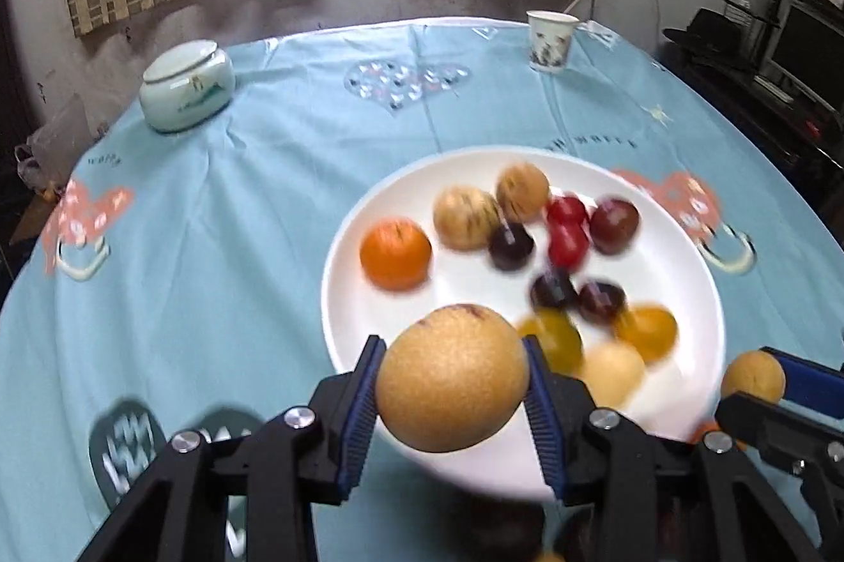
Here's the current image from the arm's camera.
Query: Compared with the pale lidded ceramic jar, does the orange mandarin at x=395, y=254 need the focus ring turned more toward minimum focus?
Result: yes
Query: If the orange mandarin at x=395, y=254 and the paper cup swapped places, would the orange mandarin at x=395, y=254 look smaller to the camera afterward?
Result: yes
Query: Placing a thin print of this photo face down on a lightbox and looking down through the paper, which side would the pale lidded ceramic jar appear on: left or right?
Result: right
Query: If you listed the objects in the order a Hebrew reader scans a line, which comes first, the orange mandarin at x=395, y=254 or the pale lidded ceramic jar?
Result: the orange mandarin
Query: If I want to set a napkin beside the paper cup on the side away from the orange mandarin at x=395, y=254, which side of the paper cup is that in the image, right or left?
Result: right
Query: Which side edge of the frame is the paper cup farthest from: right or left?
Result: left
